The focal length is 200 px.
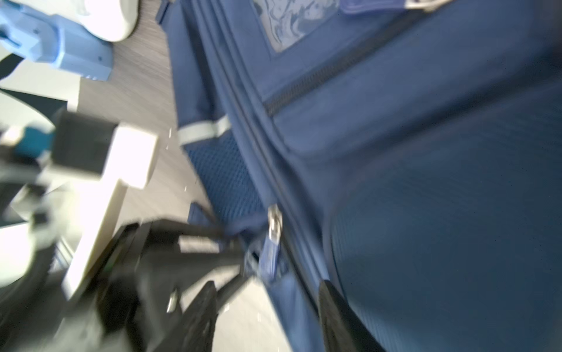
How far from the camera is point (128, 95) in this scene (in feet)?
0.939

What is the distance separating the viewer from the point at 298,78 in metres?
0.114

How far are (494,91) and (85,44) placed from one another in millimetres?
414

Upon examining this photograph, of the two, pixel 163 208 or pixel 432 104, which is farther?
pixel 163 208

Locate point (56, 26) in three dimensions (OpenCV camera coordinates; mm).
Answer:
(-271, -179, 249)

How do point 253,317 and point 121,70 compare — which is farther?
point 121,70

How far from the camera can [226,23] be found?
13.7 centimetres

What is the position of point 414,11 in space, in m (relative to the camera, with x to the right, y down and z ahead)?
(0.063, -0.067, 0.086)

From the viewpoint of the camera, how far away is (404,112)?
89 millimetres

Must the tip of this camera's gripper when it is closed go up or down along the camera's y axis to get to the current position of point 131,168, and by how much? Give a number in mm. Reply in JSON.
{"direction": "up", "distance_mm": 55}

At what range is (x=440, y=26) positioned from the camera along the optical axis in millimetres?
82

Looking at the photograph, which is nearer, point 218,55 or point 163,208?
point 218,55

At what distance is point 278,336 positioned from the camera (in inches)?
7.89

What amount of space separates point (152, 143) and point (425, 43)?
14.1cm

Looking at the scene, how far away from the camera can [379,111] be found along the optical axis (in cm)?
9.2

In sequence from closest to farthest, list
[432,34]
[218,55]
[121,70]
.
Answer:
[432,34] < [218,55] < [121,70]

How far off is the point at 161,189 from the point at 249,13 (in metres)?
0.225

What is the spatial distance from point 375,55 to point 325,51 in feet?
0.083

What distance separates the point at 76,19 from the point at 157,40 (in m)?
0.130

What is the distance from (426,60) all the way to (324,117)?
0.154 feet

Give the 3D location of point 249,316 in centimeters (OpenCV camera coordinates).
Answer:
(-2.3, 14.2, 21.5)

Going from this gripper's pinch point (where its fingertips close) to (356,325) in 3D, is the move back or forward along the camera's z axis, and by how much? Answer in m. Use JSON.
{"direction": "back", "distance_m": 0.029}

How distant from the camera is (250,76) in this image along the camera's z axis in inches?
5.13

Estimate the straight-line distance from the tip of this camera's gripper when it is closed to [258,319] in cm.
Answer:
14.8

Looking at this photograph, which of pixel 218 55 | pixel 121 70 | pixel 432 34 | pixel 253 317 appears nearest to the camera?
pixel 432 34

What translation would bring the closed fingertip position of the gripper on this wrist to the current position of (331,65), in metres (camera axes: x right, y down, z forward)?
(0.033, -0.106, 0.010)

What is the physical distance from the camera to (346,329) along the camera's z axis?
64mm
